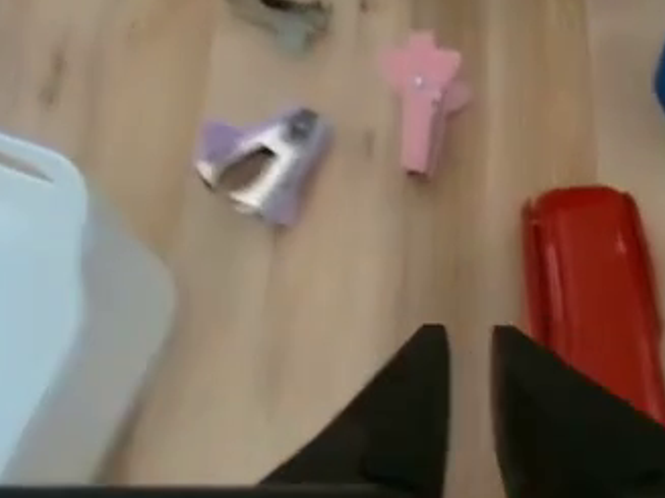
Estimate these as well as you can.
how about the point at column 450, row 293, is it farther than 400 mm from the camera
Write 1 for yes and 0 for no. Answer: 0
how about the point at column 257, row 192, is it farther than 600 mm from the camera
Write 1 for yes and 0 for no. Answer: 0
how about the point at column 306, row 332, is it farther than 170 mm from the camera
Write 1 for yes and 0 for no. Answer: 1
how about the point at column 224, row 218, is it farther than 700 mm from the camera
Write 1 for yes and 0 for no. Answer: 0
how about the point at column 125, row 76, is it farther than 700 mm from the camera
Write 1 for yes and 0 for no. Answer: 0
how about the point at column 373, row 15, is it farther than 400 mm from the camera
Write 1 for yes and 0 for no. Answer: 0
